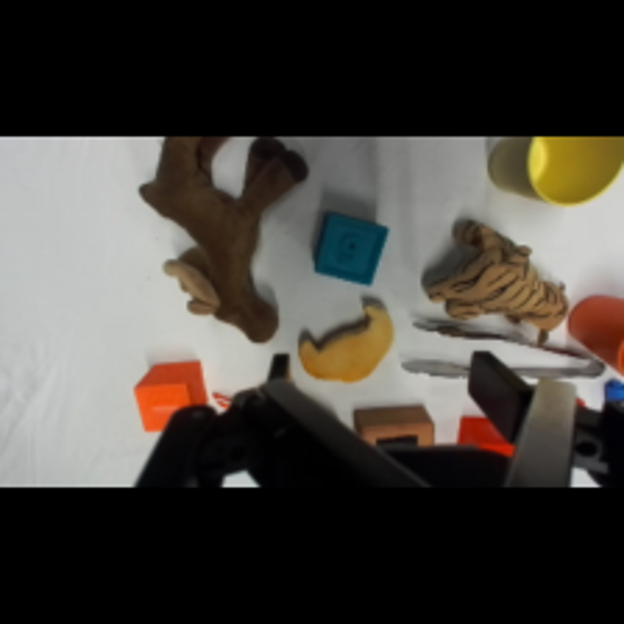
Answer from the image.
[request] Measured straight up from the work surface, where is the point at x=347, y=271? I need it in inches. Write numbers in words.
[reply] two inches
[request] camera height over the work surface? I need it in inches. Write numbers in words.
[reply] fourteen inches
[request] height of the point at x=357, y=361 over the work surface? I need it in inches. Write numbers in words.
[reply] one inch
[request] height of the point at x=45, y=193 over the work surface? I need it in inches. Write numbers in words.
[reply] zero inches
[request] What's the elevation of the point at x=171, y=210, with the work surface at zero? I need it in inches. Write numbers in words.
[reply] two inches
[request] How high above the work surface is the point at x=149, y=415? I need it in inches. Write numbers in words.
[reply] two inches
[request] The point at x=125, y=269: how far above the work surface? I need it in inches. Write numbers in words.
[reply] zero inches
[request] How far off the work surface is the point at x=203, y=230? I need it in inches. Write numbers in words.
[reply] two inches
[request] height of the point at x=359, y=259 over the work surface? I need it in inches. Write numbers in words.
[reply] two inches
